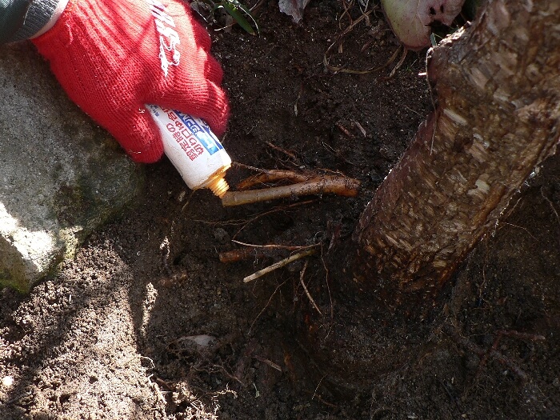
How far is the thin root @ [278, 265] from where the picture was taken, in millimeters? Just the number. 551
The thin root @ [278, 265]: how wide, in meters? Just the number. 0.004
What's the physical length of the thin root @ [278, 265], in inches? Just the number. 2.2
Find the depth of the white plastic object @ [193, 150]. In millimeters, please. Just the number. 542
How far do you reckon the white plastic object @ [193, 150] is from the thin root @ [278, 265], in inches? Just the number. 4.0
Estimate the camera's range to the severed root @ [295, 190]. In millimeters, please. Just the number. 565
